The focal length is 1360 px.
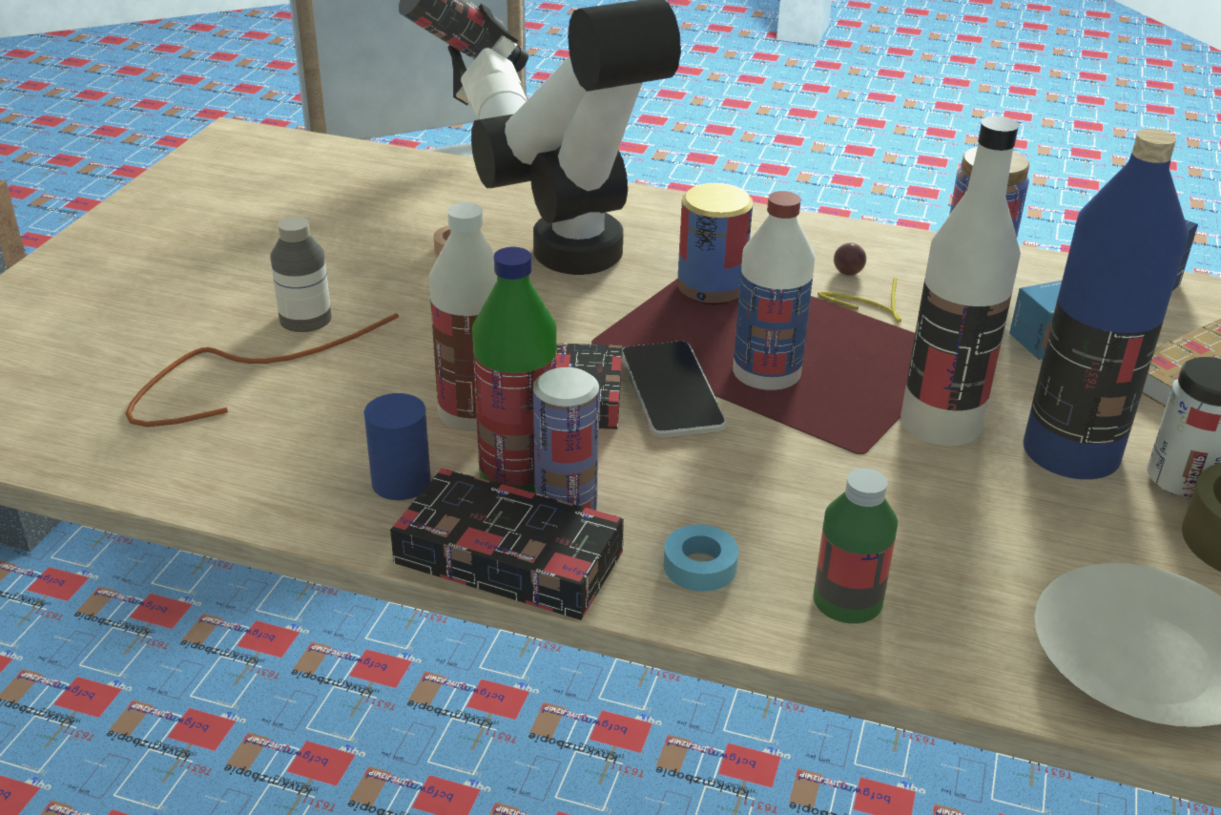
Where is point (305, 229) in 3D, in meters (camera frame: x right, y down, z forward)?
(-0.302, -0.176, 1.348)

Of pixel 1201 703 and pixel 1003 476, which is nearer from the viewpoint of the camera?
pixel 1201 703

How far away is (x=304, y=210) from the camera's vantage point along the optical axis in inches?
63.50

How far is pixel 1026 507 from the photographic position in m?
1.185

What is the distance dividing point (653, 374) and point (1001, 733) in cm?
49.6

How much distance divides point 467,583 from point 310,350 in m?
0.382

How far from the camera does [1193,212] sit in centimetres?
343.1

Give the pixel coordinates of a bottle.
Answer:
(856, 550)

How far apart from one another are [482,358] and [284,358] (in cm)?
32.3

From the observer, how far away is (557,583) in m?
1.048

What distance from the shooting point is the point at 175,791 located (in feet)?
6.281

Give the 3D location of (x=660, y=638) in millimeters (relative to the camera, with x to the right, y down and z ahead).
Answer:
(39, 178, 1047)

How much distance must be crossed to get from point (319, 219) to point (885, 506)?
84.5 cm

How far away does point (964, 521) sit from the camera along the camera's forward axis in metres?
1.168

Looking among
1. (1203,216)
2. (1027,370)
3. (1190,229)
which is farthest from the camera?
(1203,216)

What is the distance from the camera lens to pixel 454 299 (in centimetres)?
118.0

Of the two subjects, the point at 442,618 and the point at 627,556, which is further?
the point at 442,618

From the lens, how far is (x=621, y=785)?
193.7 centimetres
